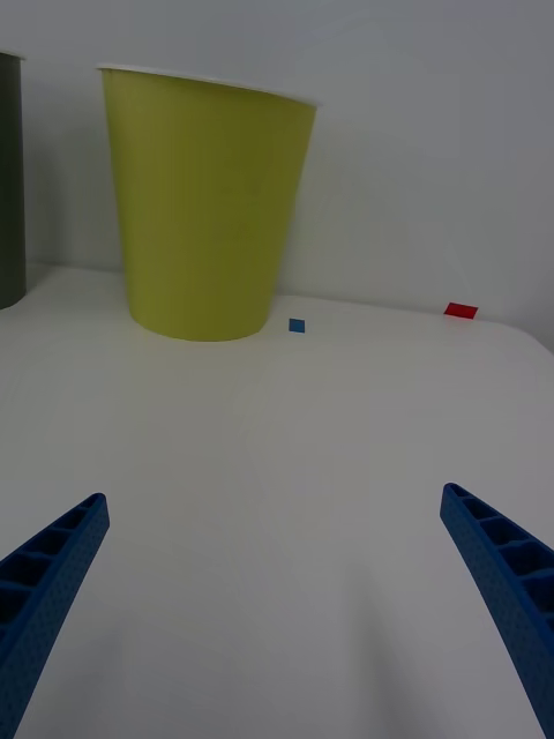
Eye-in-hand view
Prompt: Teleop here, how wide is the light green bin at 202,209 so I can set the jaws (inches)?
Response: Around 6.7 in

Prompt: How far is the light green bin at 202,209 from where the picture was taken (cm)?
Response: Around 38.9 cm

